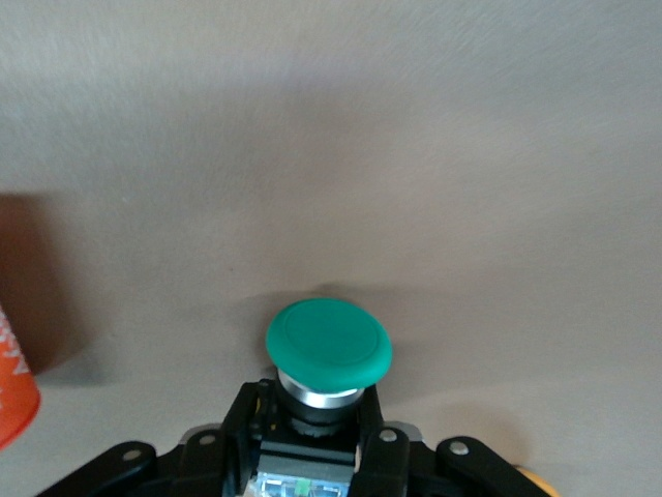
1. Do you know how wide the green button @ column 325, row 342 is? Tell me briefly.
Somewhere near 38 mm.
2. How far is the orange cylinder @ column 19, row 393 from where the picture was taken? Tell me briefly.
136 mm, roughly.
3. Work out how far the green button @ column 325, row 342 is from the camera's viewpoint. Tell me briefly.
About 123 mm from the camera.
